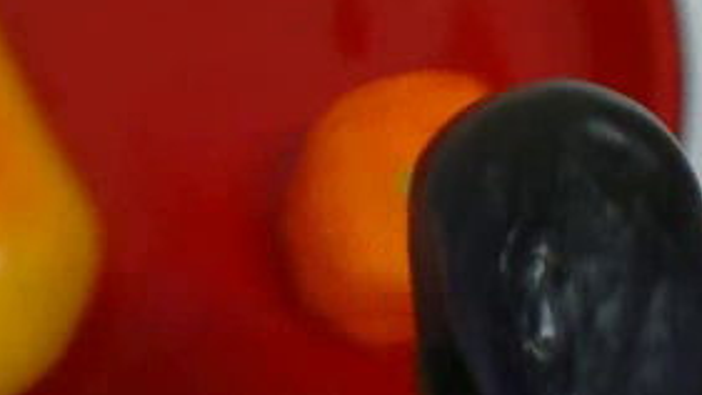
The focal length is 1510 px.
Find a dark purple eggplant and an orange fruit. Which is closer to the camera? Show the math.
Dark purple eggplant: at (573, 316), depth ~ 17.4 cm
Orange fruit: at (343, 221), depth ~ 34.1 cm
Depths: 17.4 < 34.1
Answer: dark purple eggplant
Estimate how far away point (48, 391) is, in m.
0.370
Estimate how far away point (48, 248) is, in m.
0.342
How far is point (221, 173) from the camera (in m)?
0.392
